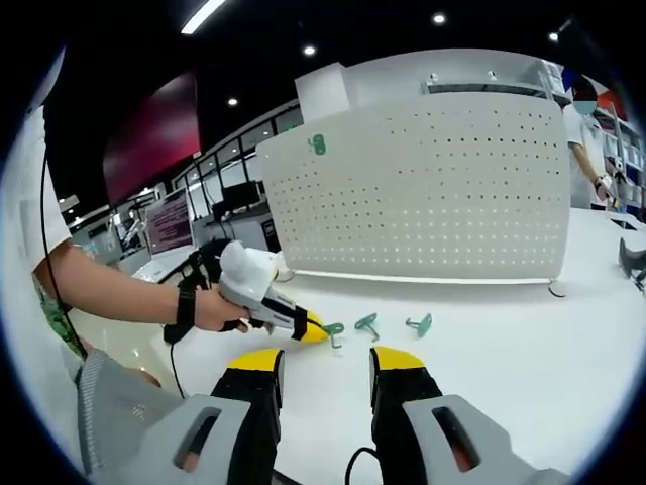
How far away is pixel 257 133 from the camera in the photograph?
3784 mm

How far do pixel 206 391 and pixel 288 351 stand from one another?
160mm

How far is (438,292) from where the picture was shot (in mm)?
377

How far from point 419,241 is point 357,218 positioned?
0.453 feet

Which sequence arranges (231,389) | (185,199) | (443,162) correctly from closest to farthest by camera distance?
(231,389) → (443,162) → (185,199)

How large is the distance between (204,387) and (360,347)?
266 millimetres

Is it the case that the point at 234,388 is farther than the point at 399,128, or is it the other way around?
the point at 399,128

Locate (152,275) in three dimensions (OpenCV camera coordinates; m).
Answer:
(-0.593, 0.087, 0.547)

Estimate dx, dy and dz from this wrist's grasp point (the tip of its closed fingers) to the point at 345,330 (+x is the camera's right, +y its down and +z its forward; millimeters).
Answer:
(21, 83, 217)

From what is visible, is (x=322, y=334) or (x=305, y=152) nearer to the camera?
(x=322, y=334)

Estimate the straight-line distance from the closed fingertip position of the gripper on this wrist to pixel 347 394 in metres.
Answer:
0.161

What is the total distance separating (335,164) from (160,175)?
61.9 cm

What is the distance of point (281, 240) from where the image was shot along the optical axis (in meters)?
0.587

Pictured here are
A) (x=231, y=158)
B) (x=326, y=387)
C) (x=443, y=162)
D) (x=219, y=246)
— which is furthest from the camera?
(x=231, y=158)

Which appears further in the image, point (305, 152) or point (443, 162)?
point (305, 152)

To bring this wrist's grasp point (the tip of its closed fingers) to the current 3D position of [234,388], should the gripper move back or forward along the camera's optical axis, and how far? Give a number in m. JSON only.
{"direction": "back", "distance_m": 0.066}

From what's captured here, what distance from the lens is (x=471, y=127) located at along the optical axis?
0.260m

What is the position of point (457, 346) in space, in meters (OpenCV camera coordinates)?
(0.191, 0.140, 0.245)

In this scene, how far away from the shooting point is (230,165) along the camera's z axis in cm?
444.4

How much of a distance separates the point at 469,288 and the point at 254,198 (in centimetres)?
305.8

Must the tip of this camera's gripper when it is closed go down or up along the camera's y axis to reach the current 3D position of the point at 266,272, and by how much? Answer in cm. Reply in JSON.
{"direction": "up", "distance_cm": 2.7}

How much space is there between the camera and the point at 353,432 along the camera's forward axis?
0.170m

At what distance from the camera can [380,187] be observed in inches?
15.55

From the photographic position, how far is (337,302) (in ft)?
1.413

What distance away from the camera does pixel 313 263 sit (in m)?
0.560

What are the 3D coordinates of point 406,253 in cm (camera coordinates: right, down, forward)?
(16.5, 0.7, 42.2)

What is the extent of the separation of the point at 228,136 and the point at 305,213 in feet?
16.263
